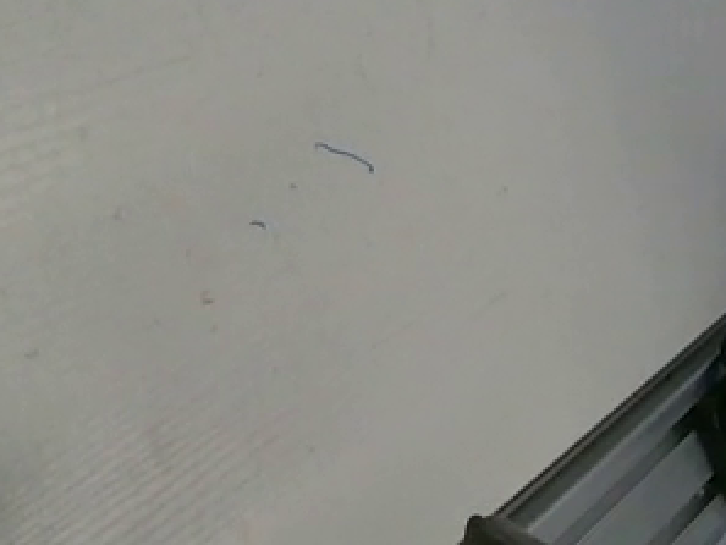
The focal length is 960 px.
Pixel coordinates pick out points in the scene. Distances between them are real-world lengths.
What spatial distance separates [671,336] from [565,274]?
65 millimetres

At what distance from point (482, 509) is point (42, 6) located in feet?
0.705

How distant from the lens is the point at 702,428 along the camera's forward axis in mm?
407

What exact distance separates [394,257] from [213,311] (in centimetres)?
7.4

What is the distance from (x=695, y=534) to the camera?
1.298ft

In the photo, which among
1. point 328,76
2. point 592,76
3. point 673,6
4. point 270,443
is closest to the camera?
point 270,443

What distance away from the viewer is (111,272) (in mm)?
264

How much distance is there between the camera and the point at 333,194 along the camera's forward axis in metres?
0.319

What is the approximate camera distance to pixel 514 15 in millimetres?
392

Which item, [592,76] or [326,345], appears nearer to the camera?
[326,345]

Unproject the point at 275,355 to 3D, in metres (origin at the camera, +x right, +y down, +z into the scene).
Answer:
(-0.027, 0.026, 0.292)

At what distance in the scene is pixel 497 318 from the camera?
13.92 inches

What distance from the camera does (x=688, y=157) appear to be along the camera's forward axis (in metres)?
0.444

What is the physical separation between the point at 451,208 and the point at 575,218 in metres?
0.066

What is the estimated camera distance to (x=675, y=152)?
43.9 cm

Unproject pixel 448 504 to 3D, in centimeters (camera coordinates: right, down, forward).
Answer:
(2.9, 7.9, 32.2)

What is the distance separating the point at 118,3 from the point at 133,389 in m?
0.115

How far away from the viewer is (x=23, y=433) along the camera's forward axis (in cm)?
23.9

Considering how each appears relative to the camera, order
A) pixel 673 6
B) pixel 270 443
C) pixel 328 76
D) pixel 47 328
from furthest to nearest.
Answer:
pixel 673 6, pixel 328 76, pixel 270 443, pixel 47 328

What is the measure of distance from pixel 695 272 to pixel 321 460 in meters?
0.214

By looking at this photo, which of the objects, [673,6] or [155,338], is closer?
[155,338]

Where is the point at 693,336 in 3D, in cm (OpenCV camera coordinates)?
(13.8, 2.8, 42.3)
